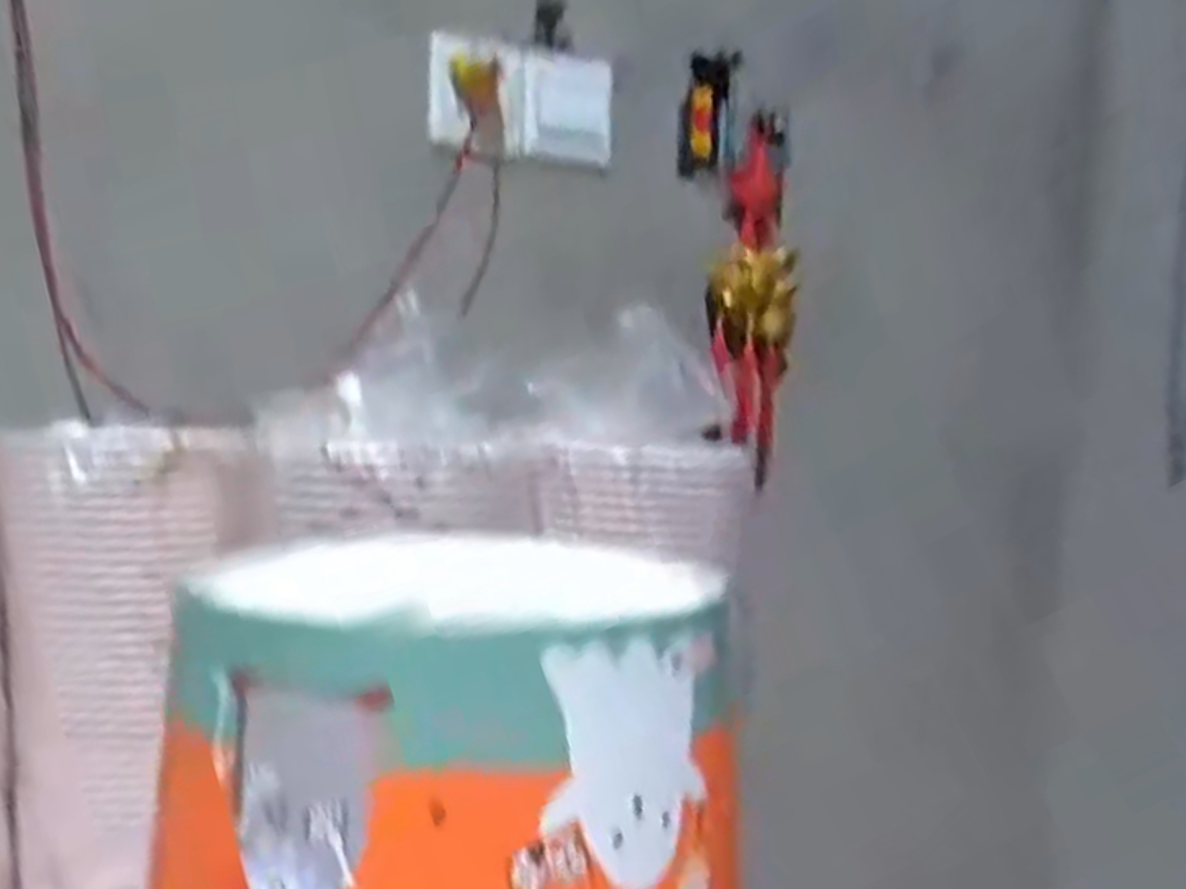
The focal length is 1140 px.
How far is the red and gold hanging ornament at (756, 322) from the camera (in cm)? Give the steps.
Edge pixels: (782, 128), (756, 485)
Actual span ≈ 35.4 cm
Apparent span = √((782 - 756)² + (485 - 128)²) = 358 px
Distance = focal length × actual span / apparent span = 1140 × 35.4 / 358 = 112.7 cm
